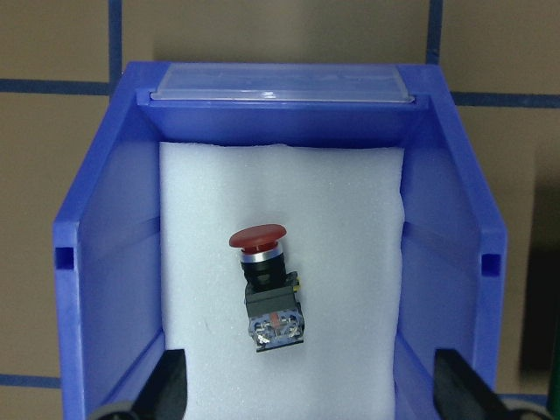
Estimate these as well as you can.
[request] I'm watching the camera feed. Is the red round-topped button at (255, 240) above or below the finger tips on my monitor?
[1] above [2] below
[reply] 1
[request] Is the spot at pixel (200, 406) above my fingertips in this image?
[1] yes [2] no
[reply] 2
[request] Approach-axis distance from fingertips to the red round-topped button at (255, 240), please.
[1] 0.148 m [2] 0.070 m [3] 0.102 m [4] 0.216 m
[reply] 3
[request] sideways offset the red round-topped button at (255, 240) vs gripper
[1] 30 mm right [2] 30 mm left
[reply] 2
